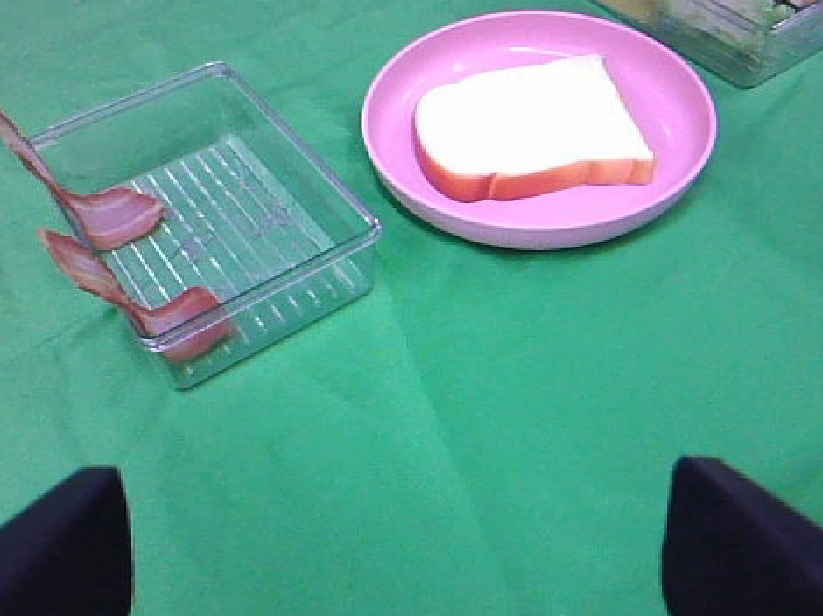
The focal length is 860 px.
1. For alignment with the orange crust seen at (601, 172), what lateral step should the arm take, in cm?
My estimate is 12.7cm right.
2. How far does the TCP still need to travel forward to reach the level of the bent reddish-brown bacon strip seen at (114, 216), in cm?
That'd be 40.8cm.
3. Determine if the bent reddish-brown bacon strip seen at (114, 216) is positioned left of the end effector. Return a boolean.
true
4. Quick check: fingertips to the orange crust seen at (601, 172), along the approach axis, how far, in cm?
Estimated 39.8cm.
